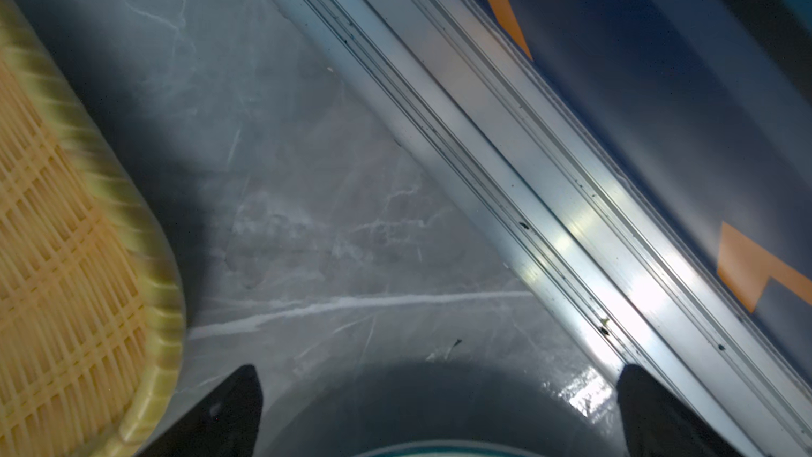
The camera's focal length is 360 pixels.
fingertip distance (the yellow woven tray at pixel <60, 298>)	6 inches.
